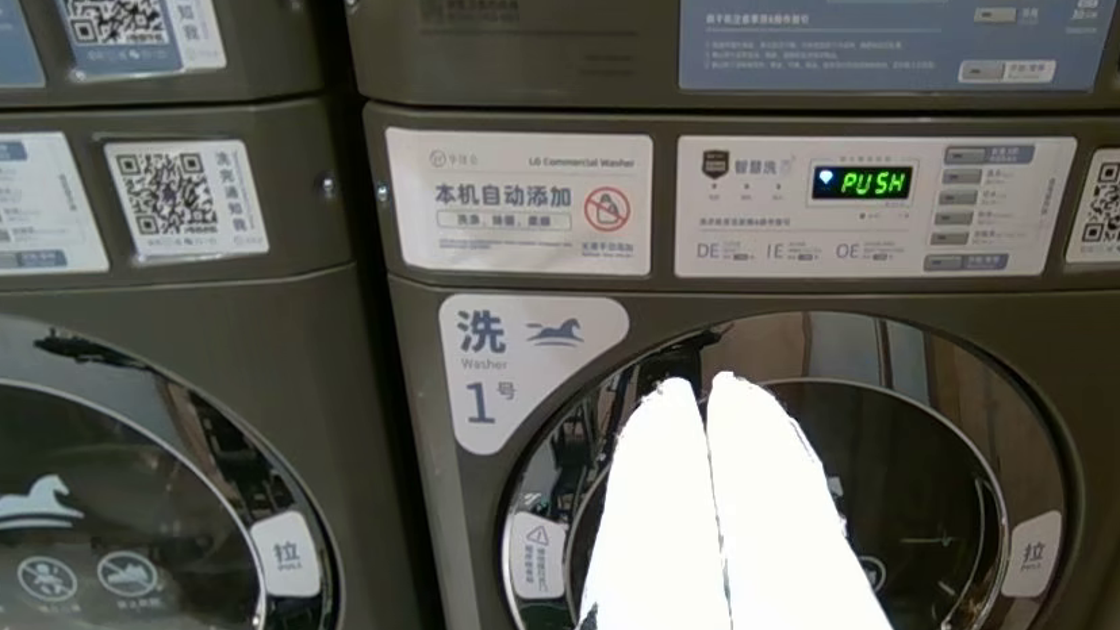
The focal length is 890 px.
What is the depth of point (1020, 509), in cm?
81.0
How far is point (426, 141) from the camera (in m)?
0.617
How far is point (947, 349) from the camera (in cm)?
70.8
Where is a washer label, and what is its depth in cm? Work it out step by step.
Position in the image: (516, 200)
Edges: (394, 198), (651, 206)
Size in pixels = sqrt((651 - 394)^2 + (206 - 198)^2) = 257 px
Actual size ≈ 18.8 cm
Distance = focal length * actual size / size in pixels = 890 * 18.8 / 257 = 65.1 cm
